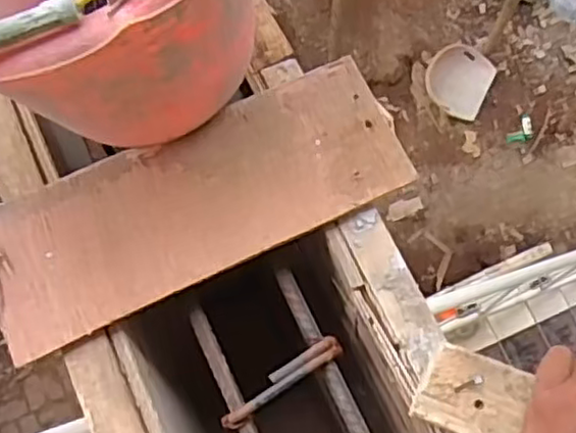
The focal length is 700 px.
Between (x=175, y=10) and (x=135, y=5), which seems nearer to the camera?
(x=135, y=5)

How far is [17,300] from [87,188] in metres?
0.102

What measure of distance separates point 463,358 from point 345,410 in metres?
0.112

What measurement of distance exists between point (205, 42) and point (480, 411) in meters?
0.321

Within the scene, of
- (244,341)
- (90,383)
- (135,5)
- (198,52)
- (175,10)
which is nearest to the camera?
(135,5)

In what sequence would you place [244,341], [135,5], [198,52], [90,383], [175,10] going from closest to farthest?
[135,5] < [175,10] < [198,52] < [90,383] < [244,341]

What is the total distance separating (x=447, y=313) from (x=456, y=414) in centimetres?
221.6

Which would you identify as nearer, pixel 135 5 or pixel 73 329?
pixel 135 5

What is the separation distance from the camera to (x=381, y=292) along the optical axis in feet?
1.803

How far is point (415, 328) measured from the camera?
0.541m

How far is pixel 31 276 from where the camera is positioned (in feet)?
1.810

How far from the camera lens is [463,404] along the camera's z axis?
1.602 feet

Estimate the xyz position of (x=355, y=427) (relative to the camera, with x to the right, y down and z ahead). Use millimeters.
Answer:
(53, 167, 551)

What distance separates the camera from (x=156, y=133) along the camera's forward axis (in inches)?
21.36

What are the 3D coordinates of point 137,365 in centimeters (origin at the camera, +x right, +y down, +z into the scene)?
(-11.8, 11.6, 55.3)

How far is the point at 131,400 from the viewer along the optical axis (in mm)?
538

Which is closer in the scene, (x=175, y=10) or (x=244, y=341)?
(x=175, y=10)

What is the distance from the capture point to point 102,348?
54.3 centimetres

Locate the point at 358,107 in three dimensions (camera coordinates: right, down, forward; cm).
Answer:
(5.9, -9.0, 58.0)

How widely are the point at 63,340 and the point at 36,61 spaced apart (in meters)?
0.238

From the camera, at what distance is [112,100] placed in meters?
0.478

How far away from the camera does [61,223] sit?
0.563 meters

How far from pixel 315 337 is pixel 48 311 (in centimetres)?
21.0
